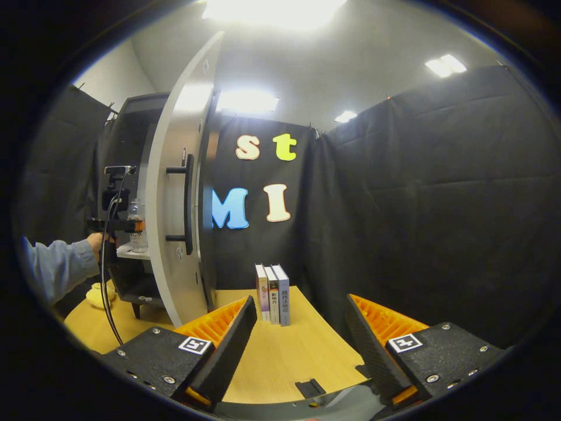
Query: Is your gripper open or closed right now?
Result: Your gripper is open.
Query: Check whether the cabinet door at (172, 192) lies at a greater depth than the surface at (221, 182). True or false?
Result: false
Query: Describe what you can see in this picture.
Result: A gripper faces a wooden table with a few upright books, beside an open cabinet door with a black handle, with black curtains and colourful letters behind and a person's arm at the left.
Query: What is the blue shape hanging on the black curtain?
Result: A letter M
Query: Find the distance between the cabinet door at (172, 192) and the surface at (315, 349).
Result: 68.8 centimetres
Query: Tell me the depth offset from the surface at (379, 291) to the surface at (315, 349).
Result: -26.9 centimetres
